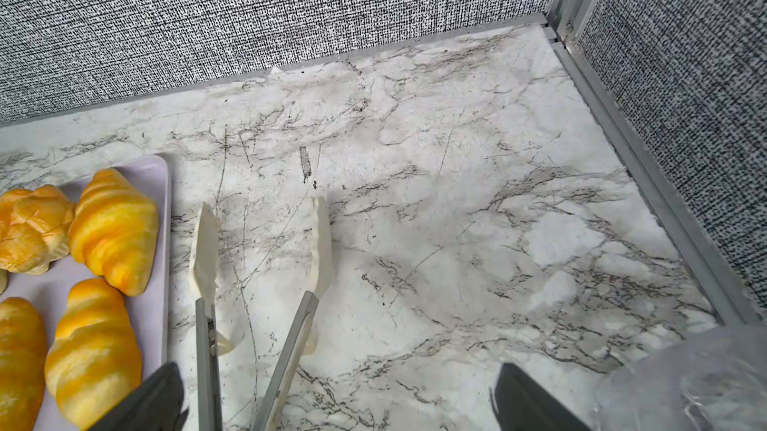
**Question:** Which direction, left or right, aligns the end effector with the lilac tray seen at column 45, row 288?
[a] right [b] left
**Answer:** [b]

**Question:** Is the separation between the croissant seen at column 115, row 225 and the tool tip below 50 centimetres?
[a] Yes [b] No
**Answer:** [a]

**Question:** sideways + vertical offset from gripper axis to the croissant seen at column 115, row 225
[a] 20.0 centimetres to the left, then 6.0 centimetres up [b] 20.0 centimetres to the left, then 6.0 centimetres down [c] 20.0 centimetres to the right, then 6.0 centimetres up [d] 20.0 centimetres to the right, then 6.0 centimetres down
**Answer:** [b]

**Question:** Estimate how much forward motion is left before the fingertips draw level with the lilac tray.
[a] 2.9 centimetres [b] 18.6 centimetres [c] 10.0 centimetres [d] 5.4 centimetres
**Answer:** [b]

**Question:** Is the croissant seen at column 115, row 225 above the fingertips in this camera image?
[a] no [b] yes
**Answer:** [b]

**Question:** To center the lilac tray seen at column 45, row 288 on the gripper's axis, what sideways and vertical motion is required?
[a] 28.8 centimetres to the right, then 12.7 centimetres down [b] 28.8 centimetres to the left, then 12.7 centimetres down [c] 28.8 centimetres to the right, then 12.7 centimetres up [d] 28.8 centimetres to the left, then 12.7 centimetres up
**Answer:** [b]

